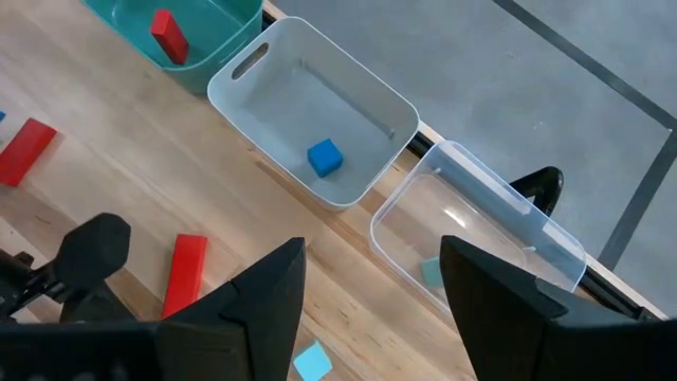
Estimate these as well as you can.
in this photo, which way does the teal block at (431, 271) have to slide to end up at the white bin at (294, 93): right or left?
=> Left
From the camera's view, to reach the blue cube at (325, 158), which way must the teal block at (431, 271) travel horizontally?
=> Left
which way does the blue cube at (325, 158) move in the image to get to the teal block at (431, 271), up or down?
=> Down
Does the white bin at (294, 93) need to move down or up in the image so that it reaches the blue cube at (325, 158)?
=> Down
